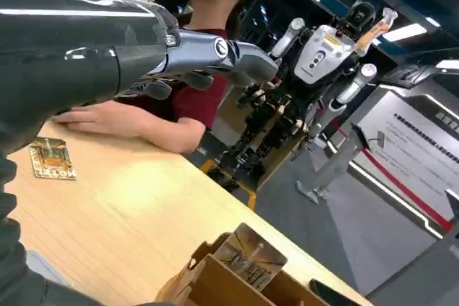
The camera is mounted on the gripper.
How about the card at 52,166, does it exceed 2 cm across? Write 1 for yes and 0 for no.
1

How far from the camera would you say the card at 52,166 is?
About 38.2 cm

